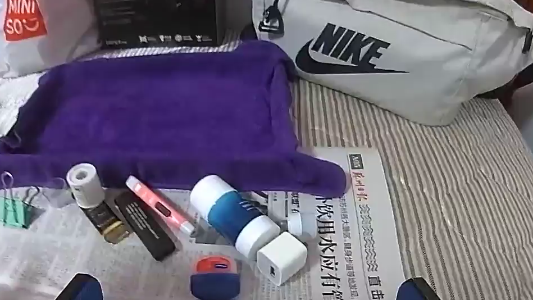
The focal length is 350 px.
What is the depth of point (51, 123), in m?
0.399
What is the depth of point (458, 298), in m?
0.239
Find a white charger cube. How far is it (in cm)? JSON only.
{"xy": [278, 259], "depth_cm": 24.6}
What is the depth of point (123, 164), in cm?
30.8
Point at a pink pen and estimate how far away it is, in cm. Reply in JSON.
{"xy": [160, 205], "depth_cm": 29.3}
